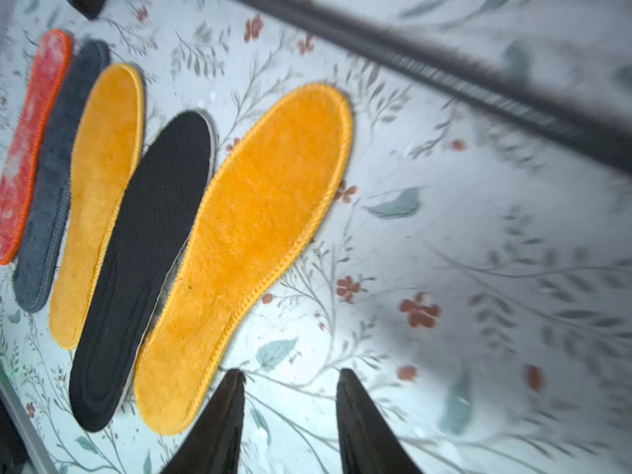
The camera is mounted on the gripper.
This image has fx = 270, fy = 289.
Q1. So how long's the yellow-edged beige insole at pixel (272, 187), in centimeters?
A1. ~24.0 centimeters.

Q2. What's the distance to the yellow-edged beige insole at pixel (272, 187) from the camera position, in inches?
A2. ~6.5 inches.

